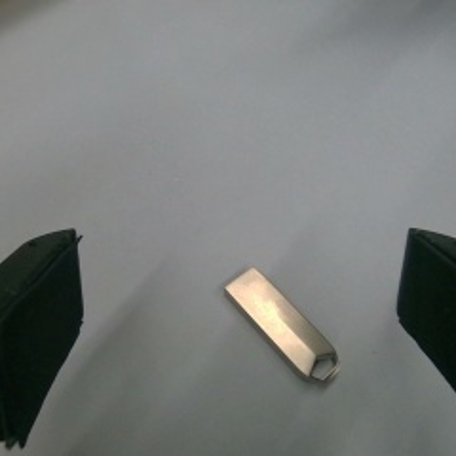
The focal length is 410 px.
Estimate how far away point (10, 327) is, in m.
0.064
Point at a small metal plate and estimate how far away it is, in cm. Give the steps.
Pixel: (303, 344)
Edge pixels: (235, 279), (334, 377)
Apparent size = sqrt((334 - 235)^2 + (377 - 279)^2) = 139 px
True size ≈ 3.9 cm
Distance from the camera = focal length * true size / apparent size = 410 * 3.9 / 139 = 11.5 cm
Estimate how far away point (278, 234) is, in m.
0.140
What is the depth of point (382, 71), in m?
0.190
